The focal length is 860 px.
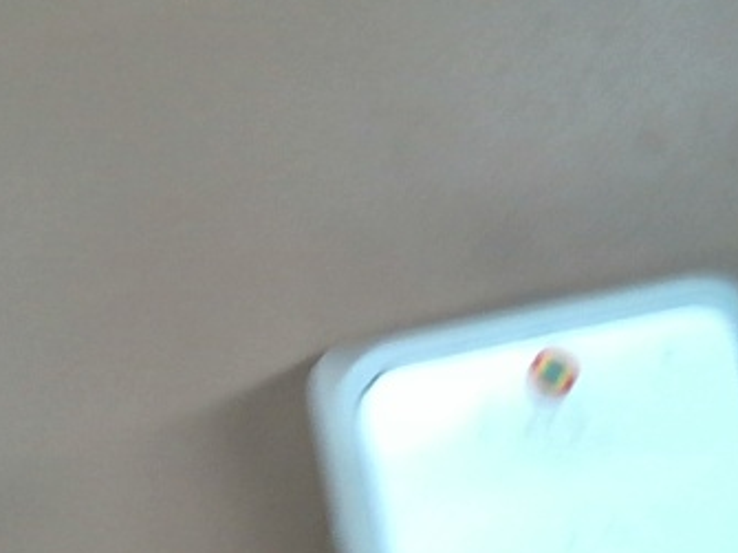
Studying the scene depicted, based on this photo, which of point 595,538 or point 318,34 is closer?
point 595,538

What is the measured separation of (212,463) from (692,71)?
28.9 cm

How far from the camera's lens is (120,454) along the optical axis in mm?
377

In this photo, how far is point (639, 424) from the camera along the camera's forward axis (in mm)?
368

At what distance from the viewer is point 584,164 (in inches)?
16.59

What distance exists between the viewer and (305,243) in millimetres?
396

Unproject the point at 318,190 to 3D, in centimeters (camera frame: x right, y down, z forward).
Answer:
(-2.4, -3.8, 39.8)

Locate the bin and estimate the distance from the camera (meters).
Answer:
(562, 505), 0.360 meters

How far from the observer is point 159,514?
37.9 centimetres

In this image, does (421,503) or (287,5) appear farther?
(287,5)

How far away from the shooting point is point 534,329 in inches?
14.70

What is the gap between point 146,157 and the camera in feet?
1.259

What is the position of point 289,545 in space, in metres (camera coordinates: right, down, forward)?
(-0.037, 0.127, 0.390)

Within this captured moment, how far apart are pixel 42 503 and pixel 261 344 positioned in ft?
0.410

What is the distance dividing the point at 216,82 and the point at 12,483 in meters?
0.205

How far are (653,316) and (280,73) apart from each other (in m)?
0.193

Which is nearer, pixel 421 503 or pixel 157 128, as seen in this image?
pixel 421 503

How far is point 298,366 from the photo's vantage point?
0.393 m
